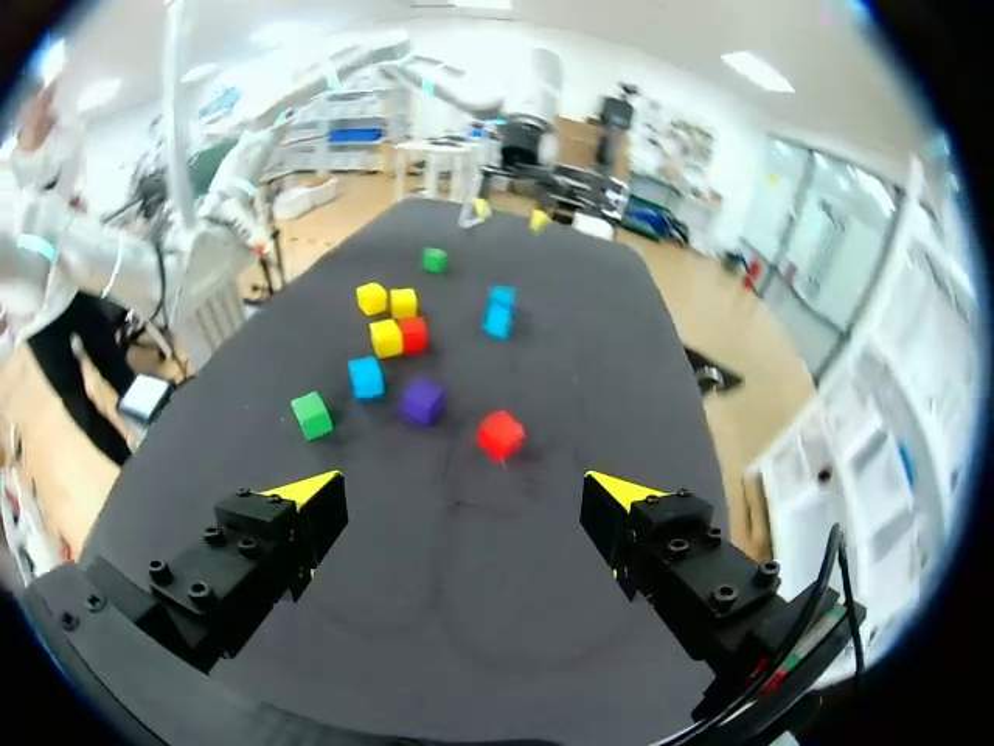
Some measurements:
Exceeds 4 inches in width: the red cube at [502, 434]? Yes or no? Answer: no
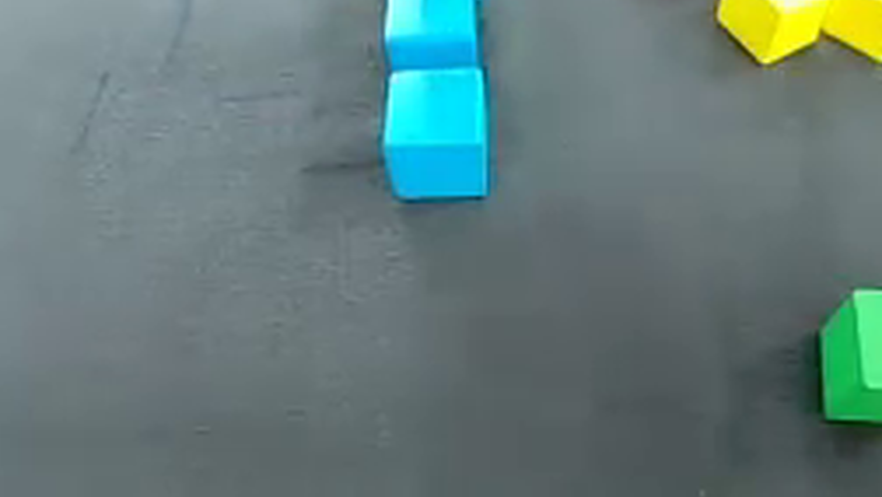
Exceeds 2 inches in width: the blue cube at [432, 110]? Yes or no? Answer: no
